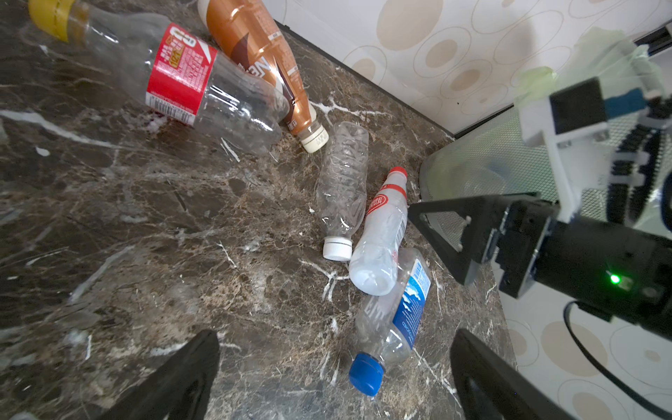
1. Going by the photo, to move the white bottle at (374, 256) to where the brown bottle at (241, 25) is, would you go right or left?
left
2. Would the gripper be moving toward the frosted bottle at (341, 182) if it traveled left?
no
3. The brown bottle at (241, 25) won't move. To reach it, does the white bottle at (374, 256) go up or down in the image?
up
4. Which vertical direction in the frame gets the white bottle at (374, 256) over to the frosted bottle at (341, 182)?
up
